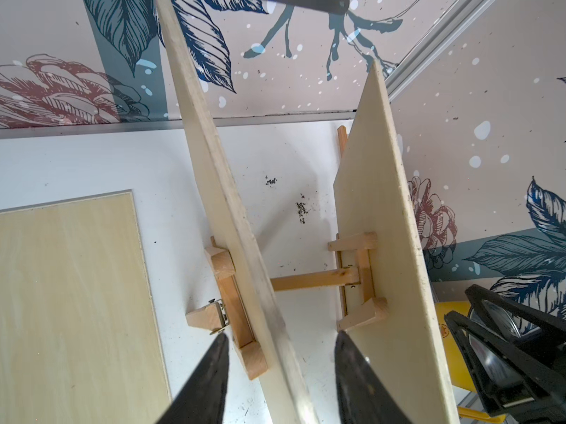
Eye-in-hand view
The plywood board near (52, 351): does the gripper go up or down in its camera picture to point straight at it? down
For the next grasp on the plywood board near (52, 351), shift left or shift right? left
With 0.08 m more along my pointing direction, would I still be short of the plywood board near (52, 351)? yep
